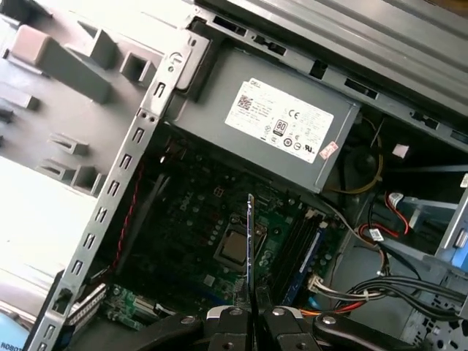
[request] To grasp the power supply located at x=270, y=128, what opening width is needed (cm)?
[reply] 7.8 cm or so.
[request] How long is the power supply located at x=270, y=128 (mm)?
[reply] Roughly 118 mm.
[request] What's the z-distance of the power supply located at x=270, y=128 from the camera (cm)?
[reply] 23.1 cm.
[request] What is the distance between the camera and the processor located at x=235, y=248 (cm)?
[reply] Approximately 36.9 cm.
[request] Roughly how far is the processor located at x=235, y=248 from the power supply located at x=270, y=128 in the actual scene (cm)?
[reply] That's roughly 19.0 cm.
